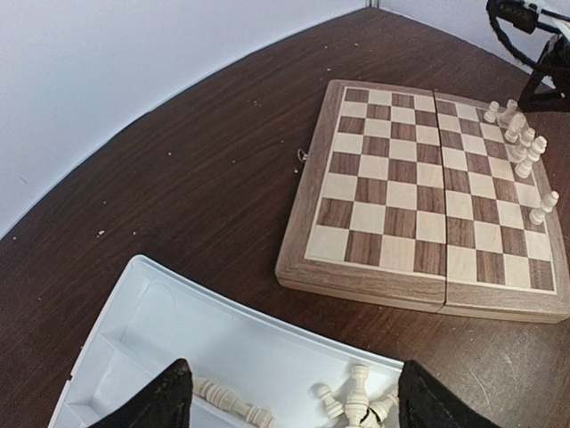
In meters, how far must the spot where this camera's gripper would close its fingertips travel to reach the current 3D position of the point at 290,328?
0.114

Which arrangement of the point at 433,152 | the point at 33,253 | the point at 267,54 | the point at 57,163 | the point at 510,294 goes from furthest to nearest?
the point at 267,54, the point at 57,163, the point at 33,253, the point at 433,152, the point at 510,294

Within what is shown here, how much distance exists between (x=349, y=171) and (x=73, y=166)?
462mm

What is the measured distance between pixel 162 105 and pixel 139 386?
42.2cm

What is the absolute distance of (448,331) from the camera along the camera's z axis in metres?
0.224

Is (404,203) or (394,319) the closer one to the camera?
(394,319)

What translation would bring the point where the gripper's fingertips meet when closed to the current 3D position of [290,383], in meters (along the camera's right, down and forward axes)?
(-0.003, 0.074, 0.123)

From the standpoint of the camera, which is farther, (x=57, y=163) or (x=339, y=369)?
(x=57, y=163)

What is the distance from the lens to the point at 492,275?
219 mm

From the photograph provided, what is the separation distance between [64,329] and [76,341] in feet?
0.086

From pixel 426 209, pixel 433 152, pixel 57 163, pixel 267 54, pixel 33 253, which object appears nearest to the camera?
pixel 426 209

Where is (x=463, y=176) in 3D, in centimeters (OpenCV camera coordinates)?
(17.6, -4.8, 27.4)

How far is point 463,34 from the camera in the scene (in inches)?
19.48

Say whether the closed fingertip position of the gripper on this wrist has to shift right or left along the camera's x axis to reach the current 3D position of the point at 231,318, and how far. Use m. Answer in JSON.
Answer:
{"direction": "left", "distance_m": 0.055}

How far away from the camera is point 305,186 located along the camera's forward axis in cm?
28.9

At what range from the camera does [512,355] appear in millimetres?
201

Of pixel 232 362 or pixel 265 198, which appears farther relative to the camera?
pixel 265 198

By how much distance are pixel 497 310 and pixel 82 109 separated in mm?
601

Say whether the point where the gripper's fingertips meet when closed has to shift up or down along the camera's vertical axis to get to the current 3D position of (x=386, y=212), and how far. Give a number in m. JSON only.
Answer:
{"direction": "up", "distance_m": 0.063}

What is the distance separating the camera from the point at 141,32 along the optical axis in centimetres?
37.1

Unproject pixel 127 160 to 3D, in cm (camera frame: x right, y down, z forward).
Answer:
(-24.1, -9.2, 38.6)

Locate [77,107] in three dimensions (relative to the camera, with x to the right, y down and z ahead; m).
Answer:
(-0.347, -0.187, 0.374)

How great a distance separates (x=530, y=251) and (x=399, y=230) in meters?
0.136

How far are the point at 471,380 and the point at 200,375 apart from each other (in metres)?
0.230

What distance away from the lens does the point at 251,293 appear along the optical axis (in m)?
0.264

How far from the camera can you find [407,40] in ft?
1.600

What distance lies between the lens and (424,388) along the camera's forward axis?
0.236 ft
